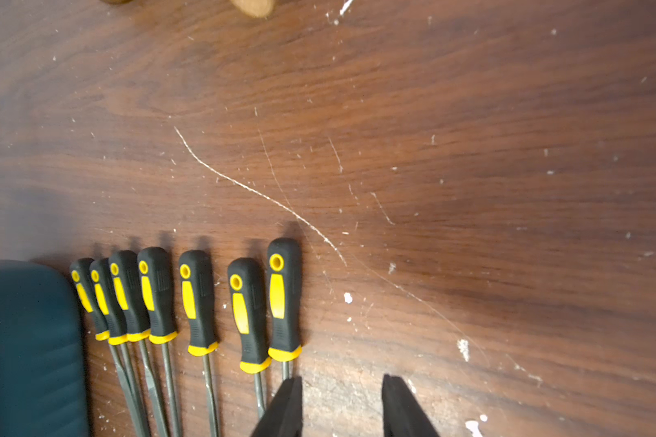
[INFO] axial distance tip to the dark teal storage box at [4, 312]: 96 mm
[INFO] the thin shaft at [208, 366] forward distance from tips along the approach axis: 65 mm
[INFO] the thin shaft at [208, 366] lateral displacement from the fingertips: 85 mm to the left
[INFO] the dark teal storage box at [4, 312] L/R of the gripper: Left
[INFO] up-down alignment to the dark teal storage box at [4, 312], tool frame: 49 mm down
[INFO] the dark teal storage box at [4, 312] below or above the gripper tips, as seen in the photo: Above
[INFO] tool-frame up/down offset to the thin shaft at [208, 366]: 65 mm down
